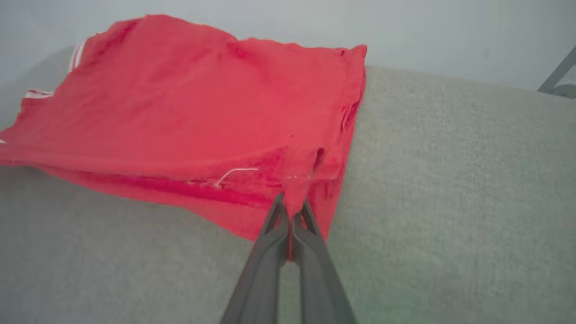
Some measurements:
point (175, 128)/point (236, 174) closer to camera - point (236, 174)
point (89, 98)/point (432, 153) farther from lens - point (89, 98)
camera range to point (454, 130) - 0.193m
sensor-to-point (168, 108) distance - 0.228m
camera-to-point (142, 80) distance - 0.255m
